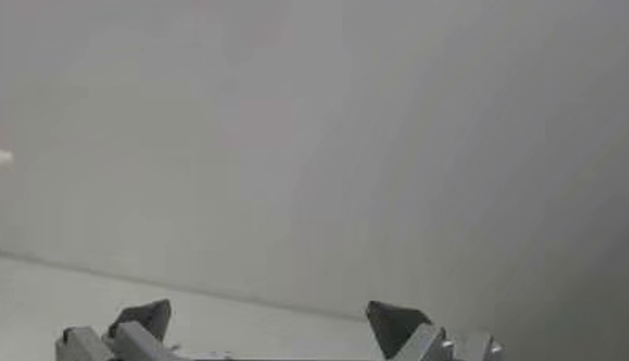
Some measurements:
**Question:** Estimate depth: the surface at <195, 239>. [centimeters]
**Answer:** Roughly 64.8 centimeters.

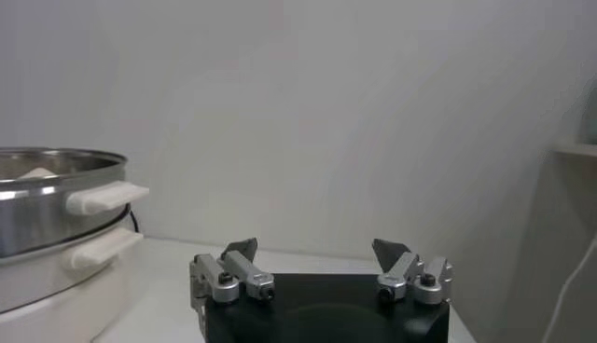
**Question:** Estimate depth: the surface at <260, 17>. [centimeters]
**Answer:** Roughly 61.4 centimeters.

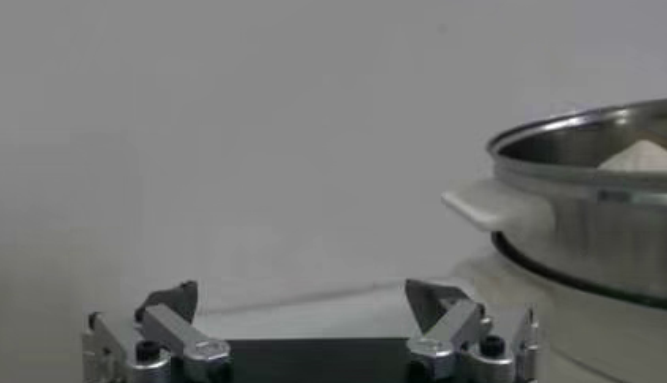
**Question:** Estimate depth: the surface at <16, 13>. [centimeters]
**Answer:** Roughly 60.4 centimeters.

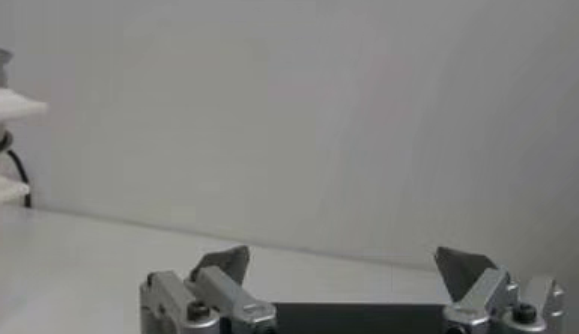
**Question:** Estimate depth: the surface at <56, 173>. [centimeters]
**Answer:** Roughly 68.4 centimeters.

